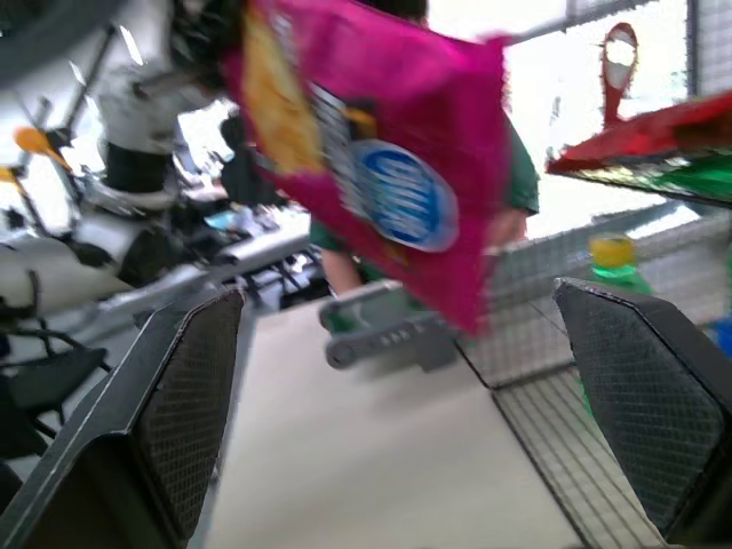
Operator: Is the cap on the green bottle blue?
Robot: No, it's yellow.
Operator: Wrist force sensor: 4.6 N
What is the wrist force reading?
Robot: 4.6 N
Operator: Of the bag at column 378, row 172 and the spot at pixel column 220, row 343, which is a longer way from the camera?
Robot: The bag at column 378, row 172
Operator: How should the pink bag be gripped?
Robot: Gently, by its edge, to avoid crushing the contents.
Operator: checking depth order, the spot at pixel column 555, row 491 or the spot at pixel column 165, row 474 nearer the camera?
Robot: The spot at pixel column 165, row 474
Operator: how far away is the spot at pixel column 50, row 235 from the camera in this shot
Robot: 0.364 m
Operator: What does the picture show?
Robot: A blurry view past two dark gripper fingers shows a shiny bag held up above a pale table, with a robot arm, a person and wire mesh behind.
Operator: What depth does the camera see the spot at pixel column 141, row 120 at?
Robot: 0.326 m
